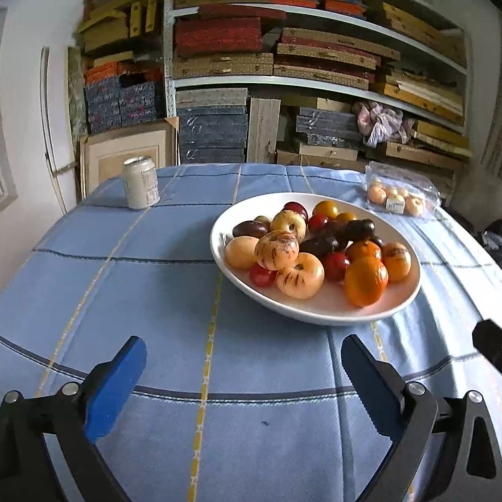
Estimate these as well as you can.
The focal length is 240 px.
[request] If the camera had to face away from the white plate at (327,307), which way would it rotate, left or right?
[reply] left
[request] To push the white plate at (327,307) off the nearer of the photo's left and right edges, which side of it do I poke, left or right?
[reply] left
